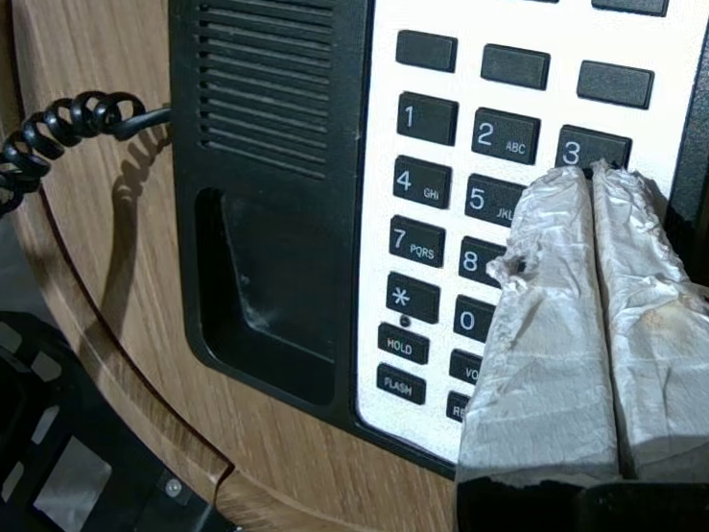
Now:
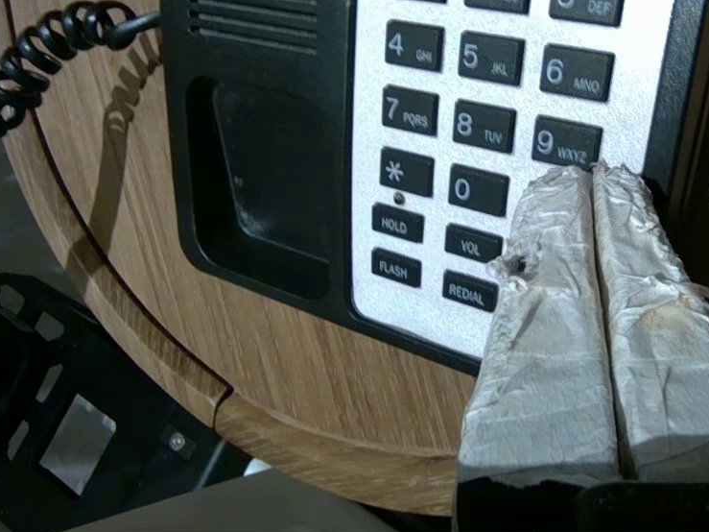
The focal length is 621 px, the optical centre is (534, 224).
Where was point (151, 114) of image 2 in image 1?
[157, 193]
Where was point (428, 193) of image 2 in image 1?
[433, 320]
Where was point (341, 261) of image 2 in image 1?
[346, 371]
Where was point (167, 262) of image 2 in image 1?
[170, 339]
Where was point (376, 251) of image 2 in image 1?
[381, 366]
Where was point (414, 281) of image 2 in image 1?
[419, 399]
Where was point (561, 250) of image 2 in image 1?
moved
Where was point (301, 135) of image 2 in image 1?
[308, 249]
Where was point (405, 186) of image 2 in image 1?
[411, 311]
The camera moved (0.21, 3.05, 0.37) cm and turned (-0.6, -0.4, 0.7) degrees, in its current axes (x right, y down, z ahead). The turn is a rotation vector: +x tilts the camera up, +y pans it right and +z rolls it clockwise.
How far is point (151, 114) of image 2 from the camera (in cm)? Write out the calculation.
Match in image 1: (157, 193)
Lens distortion: small
Without the rotation = (157, 193) rotated by (0.6, 0.4, -0.7) degrees = (162, 191)
Disparity in y = 191 - 114 = 77 px
Pixels from centre = 191 - 224 = -33 px
Depth = (focal length × move down - pixels from centre × move ahead) / disparity = (621 × 3.05 - (-33) × 0.37) / 77 = (1894.05 - (-12.21)) / 77 = 1906.26 / 77 = 24.8 cm
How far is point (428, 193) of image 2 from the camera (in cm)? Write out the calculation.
Match in image 1: (433, 320)
Lens distortion: small
Without the rotation = (433, 320) rotated by (0.6, 0.4, -0.7) degrees = (439, 314)
Disparity in y = 314 - 193 = 121 px
Pixels from centre = 314 - 224 = 90 px
Depth = (focal length × move down - pixels from centre × move ahead) / disparity = (621 × 3.05 - 90 × 0.37) / 121 = (1894.05 - 33.3) / 121 = 1860.75 / 121 = 15.4 cm
